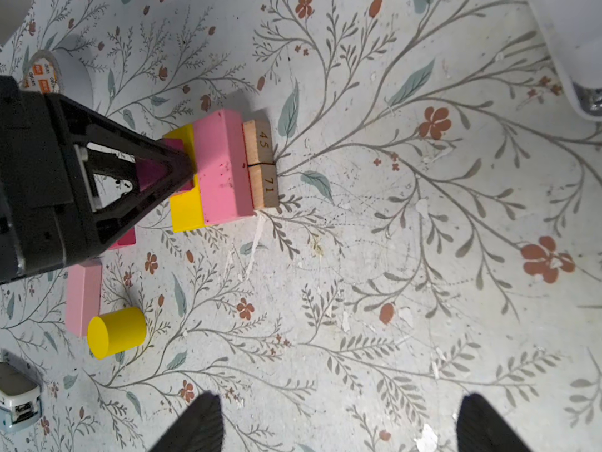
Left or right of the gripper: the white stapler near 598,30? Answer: right
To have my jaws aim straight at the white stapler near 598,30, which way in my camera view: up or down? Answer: up
